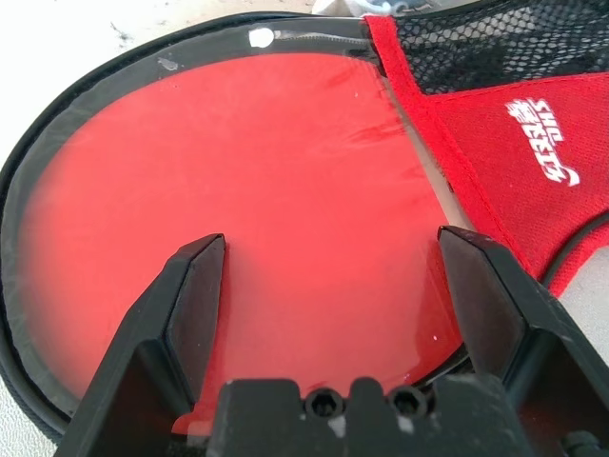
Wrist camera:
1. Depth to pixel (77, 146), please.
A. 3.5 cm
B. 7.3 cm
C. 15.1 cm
C
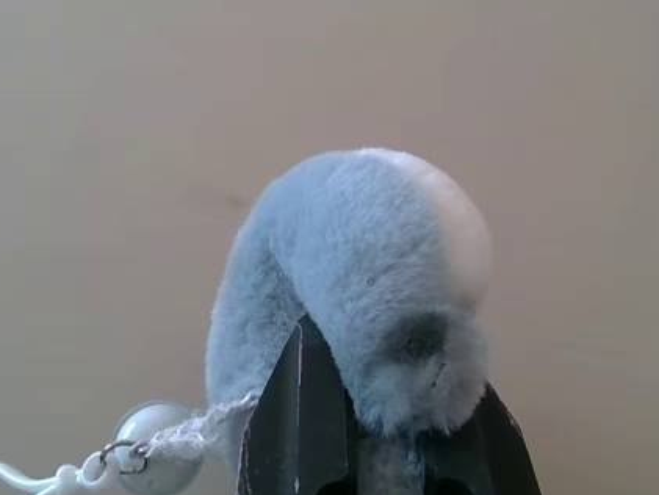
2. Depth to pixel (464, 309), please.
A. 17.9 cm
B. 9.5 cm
B
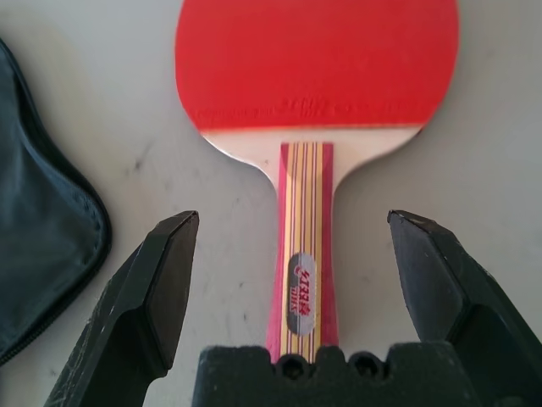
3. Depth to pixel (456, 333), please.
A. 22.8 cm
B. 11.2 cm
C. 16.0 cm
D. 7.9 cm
D
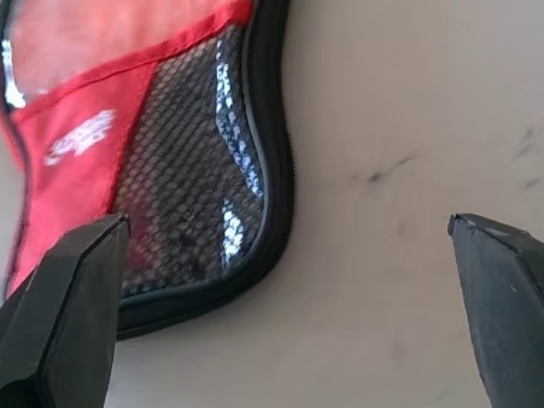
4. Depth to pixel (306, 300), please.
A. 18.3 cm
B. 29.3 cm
A
